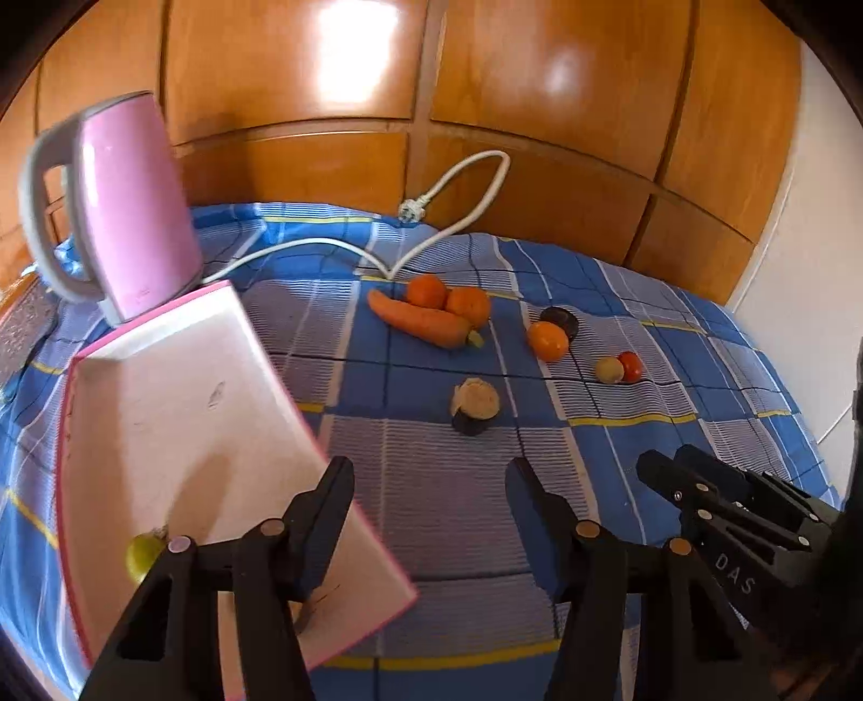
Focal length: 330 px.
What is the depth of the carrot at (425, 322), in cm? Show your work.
True span ≈ 10.5 cm
Edge pixels: (367, 301), (482, 343)
Span in pixels = √((482 - 367)² + (343 - 301)²) = 122 px
Distance = focal length · true span / span in pixels = 330 · 10.5 / 122 = 28.4 cm
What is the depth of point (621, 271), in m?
0.444
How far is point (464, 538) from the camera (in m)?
0.165
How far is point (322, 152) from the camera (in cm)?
34.5
